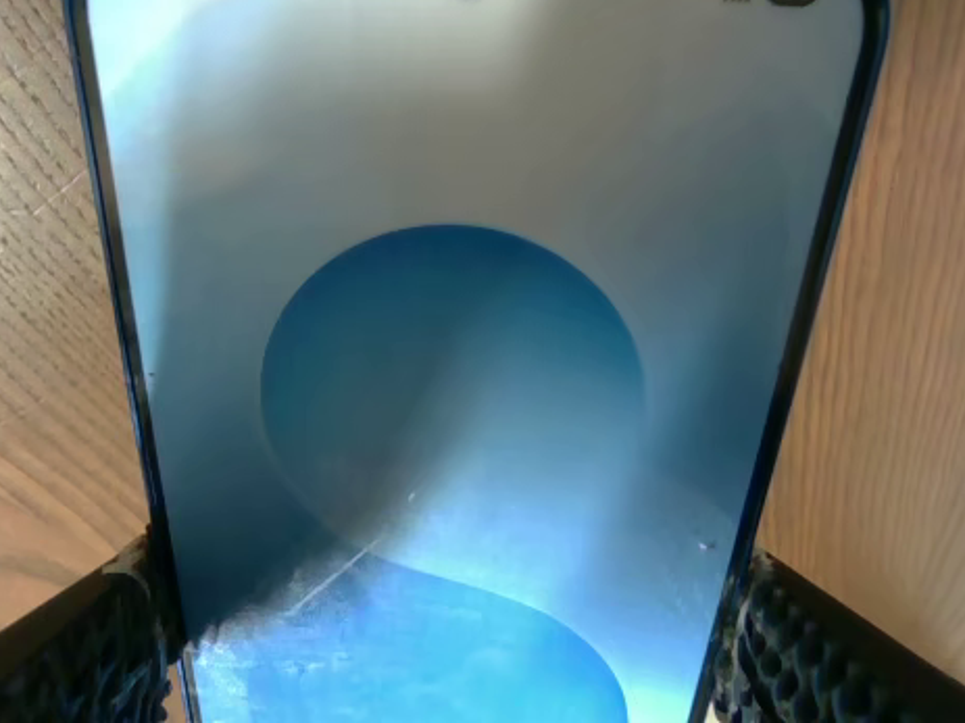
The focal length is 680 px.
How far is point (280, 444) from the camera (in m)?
0.081
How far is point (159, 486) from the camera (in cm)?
8.4
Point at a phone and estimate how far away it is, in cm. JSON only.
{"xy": [474, 182], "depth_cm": 6.9}
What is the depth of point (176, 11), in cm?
6.3
